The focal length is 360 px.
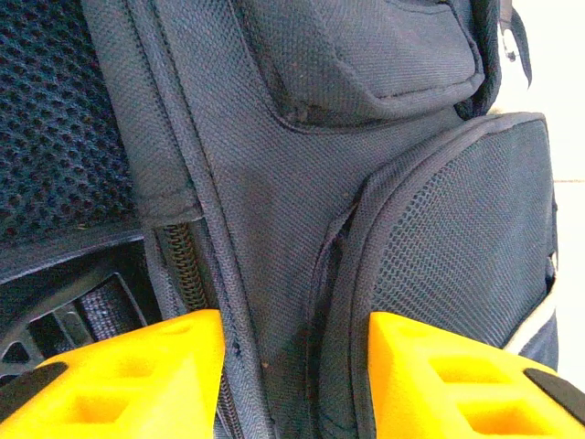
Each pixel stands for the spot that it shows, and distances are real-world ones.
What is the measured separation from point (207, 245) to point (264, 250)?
0.015 meters

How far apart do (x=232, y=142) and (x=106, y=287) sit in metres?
0.056

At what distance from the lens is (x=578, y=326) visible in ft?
1.897

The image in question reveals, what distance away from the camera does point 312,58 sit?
0.283 ft

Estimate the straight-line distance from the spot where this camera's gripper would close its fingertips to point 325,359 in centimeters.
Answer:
1.7

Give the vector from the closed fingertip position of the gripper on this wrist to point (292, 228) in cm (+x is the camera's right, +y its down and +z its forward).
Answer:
(0.0, -2.7, 0.2)

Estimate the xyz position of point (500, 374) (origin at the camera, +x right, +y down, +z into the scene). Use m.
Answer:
(0.037, 0.027, 0.062)

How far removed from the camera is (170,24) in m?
0.075

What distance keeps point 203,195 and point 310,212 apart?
0.031m

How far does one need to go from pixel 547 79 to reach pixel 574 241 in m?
0.316

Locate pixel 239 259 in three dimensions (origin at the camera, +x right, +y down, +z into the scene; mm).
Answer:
(-13, 10, 89)

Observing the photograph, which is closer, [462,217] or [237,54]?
[237,54]

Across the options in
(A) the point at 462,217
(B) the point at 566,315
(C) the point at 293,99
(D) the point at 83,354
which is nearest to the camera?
(D) the point at 83,354

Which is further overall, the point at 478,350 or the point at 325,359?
the point at 325,359

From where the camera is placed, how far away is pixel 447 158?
11.7 cm

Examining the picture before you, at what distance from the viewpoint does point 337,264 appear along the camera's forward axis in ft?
0.351

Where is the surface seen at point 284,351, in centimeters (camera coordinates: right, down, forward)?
(-0.2, 3.8, 10.0)

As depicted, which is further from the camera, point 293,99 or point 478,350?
point 293,99

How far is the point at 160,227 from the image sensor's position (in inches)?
3.37

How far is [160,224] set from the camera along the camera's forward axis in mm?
85

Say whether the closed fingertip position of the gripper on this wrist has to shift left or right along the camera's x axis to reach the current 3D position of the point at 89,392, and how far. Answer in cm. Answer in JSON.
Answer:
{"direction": "left", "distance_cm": 3.4}

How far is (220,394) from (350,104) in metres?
0.088

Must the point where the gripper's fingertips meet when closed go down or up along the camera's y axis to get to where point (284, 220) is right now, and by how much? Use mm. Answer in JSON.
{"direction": "up", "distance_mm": 29}

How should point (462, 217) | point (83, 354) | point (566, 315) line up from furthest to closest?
point (566, 315)
point (462, 217)
point (83, 354)

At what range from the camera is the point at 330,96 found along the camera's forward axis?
9.2 cm

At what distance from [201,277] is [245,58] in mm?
55

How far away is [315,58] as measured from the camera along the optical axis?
86 millimetres
